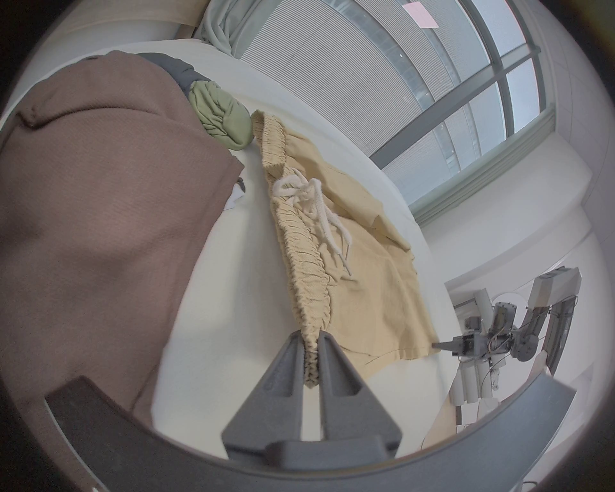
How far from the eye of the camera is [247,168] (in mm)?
194

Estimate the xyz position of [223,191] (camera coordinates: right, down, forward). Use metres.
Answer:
(-0.072, -0.047, 0.130)

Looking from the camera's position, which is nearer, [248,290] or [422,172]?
[248,290]

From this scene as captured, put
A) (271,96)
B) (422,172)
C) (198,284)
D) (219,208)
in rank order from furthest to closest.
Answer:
(422,172)
(271,96)
(219,208)
(198,284)

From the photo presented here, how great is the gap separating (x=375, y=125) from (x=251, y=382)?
1568 millimetres

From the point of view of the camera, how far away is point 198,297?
0.332 feet

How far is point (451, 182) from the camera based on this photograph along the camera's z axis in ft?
4.282

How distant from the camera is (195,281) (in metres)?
0.105

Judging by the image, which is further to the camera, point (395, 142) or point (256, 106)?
point (395, 142)

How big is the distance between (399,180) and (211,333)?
5.876 feet

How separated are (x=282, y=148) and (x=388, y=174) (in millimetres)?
1540

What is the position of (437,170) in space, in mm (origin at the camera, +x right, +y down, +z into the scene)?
(1311, -761, 1316)

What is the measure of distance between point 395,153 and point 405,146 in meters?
0.109

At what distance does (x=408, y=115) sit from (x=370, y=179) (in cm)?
102.1

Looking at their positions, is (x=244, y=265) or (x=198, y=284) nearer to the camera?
(x=198, y=284)

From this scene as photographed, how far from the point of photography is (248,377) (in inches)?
3.69

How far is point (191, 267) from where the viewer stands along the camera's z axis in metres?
0.101

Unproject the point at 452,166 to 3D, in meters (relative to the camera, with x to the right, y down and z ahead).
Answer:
(1.471, -0.818, 1.248)

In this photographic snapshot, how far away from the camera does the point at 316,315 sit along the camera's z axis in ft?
0.293

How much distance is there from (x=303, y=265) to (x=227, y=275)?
0.212ft

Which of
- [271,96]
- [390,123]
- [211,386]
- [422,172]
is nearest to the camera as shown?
[211,386]

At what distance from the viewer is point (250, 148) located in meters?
0.218

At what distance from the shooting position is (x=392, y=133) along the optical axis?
1.139 m
